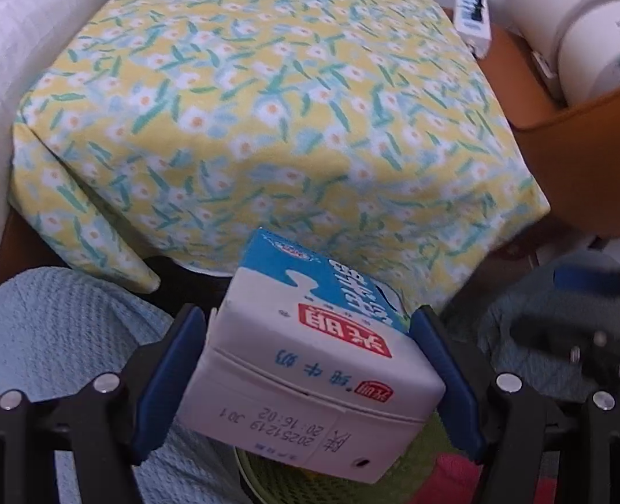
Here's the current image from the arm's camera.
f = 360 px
1. does the surface at (415, 131) exceed 7 inches in distance from the camera
(yes/no)
yes
2. what depth is the surface at (82, 40) at
Use inches.
8.2
3. how much behind the surface at (207, 61) is the surface at (491, 133)
Use inches.
1.3
4. Where along the depth axis is the surface at (522, 139), counting from the camera in inches?
14.3
